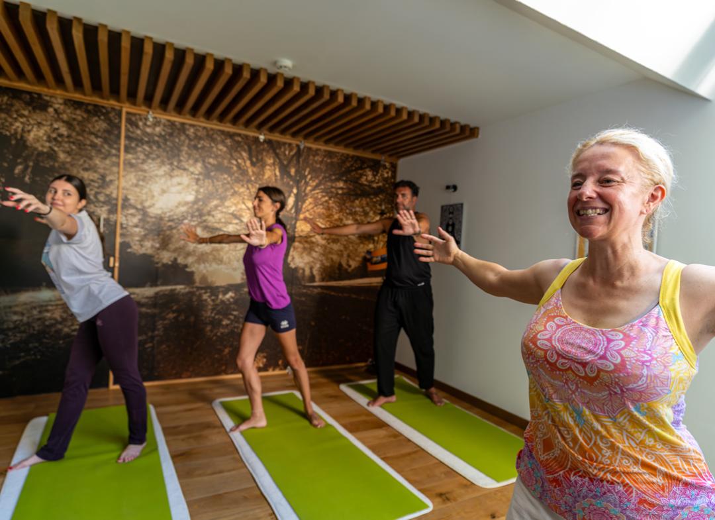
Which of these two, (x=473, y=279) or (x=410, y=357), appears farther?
(x=410, y=357)

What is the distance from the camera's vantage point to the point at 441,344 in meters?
4.30

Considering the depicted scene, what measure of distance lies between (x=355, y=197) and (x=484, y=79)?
2130 mm

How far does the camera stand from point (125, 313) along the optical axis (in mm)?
2480

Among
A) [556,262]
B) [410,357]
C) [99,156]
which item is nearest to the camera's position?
[556,262]

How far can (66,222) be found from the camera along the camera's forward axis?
7.33ft

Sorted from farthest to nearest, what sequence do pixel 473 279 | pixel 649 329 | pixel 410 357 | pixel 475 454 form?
pixel 410 357
pixel 475 454
pixel 473 279
pixel 649 329

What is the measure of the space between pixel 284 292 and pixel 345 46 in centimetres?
168

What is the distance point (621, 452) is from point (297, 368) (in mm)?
2467

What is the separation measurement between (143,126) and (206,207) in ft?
2.85

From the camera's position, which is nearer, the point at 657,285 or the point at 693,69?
the point at 657,285

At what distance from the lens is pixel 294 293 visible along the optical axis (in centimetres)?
452

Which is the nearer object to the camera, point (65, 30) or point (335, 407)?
point (65, 30)

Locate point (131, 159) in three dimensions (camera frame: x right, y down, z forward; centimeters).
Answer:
(-199, -88, 370)

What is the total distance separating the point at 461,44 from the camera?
246cm

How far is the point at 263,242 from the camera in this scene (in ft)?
8.79

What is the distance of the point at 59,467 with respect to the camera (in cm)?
239

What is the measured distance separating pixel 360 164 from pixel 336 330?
1.92 m

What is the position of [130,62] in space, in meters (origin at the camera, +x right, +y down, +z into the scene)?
(-1.60, -1.40, 2.98)

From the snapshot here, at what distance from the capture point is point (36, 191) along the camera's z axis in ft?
11.1

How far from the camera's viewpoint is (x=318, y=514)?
2125 millimetres

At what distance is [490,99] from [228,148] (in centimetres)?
244

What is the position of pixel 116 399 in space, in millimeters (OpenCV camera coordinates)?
(-2012, 1159, 3510)
